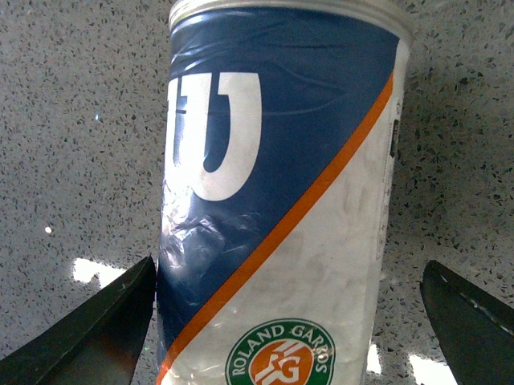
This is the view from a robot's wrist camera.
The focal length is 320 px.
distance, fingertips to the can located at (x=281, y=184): 0.037 m.
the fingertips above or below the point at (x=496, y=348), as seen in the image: Above.
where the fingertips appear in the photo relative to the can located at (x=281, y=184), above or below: Below.
